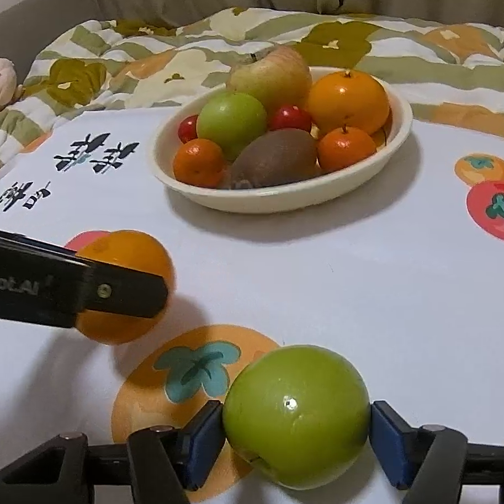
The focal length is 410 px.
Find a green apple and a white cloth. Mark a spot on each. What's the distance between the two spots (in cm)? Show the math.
Green apple: at (296, 414), depth ≈ 11.8 cm
White cloth: at (343, 281), depth ≈ 22.5 cm
Gap across the image ≈ 5.3 cm
Depth gap = 22.5 − 11.8 = 10.7 cm
Straight-line distance = √(gap across the image² + depth gap²) = √(5.3² + 10.7²) = 11.9 cm
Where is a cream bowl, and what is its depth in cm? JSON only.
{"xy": [276, 204], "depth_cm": 23.9}
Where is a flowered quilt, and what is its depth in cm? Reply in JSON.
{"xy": [481, 44], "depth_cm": 81.7}
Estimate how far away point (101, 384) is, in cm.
20.9
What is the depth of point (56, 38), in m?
1.121
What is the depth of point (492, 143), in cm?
28.7
